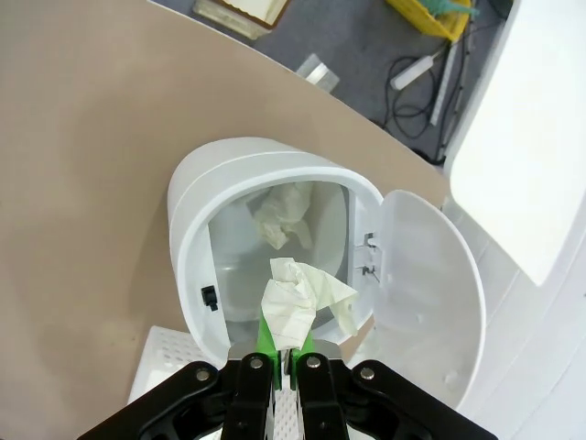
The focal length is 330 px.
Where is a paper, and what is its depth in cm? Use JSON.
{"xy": [281, 211], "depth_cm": 29.8}
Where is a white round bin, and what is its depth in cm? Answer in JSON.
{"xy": [221, 229], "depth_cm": 29.8}
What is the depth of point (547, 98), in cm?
44.6
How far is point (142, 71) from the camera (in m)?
0.229
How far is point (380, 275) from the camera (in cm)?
20.1
